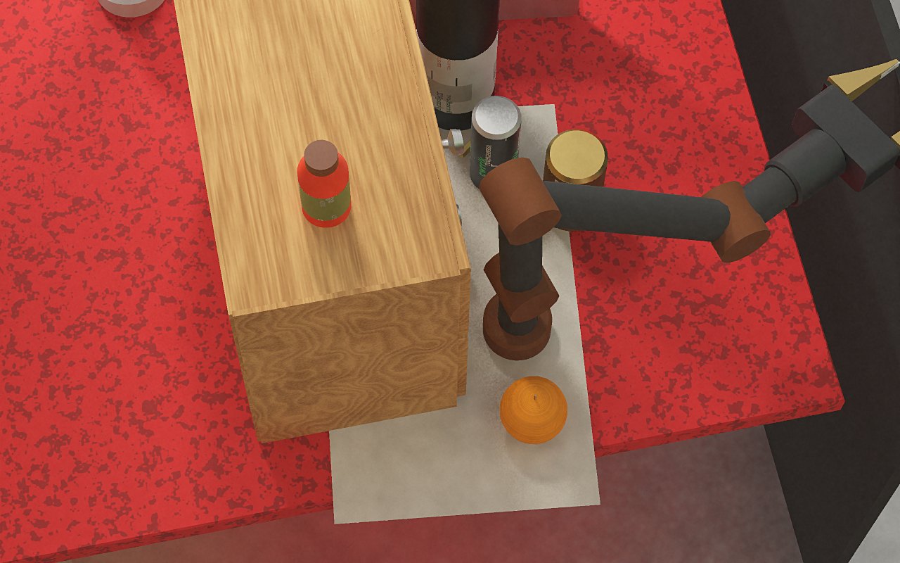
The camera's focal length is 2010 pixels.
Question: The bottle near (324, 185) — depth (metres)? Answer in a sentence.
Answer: Seen from the camera, the bottle near (324, 185) lies at a depth of 1.78 m.

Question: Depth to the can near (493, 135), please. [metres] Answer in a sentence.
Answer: Relative to the camera, the can near (493, 135) sits at a depth of 2.12 m.

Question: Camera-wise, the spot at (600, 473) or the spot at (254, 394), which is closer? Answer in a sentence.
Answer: Between the spot at (600, 473) and the spot at (254, 394), the one more in the foreground is the spot at (254, 394).

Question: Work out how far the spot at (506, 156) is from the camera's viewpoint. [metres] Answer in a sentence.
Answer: The distance from the camera to the spot at (506, 156) comes out to 2.16 m.

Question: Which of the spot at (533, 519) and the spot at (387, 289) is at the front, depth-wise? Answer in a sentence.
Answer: Between the spot at (533, 519) and the spot at (387, 289), the one closer to the camera is the spot at (387, 289).

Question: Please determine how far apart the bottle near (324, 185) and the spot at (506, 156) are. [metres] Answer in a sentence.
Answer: The Euclidean distance from the bottle near (324, 185) to the spot at (506, 156) measures 0.42 m.

